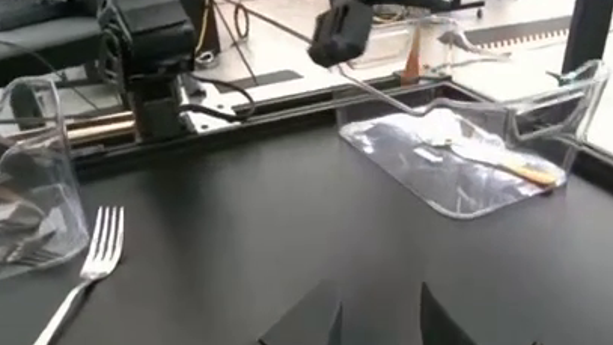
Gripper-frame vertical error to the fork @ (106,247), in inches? down 4.4 in
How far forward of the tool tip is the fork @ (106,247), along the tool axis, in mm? 279 mm
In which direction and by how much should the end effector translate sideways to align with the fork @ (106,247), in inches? left 8.0 in
